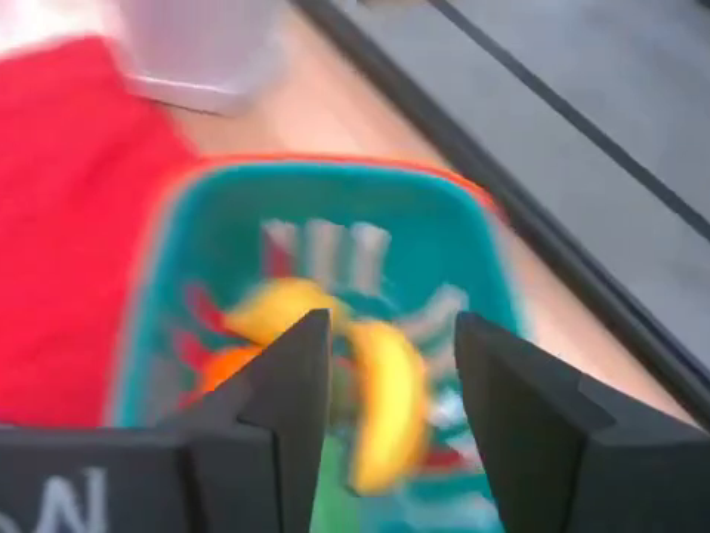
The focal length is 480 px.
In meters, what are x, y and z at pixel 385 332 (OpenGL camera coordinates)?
(0.017, -0.038, -0.279)

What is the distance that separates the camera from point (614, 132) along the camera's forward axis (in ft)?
5.720

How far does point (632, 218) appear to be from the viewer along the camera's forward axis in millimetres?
1545

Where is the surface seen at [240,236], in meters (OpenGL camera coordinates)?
(-0.065, 0.017, -0.270)

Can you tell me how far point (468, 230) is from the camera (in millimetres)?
249

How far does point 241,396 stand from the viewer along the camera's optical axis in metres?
0.067

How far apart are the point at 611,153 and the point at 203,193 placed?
1821mm

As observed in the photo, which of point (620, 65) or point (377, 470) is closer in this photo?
point (377, 470)

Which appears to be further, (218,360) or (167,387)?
(218,360)

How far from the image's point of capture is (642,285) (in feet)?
4.641

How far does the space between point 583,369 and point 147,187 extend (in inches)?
12.53

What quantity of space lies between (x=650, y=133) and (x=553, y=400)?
6.757 ft

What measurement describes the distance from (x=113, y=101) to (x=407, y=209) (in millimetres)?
247

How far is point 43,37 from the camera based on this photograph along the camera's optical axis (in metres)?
0.382

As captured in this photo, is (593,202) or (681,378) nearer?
(681,378)

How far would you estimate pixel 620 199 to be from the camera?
1.588 m

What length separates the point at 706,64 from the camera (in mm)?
2030
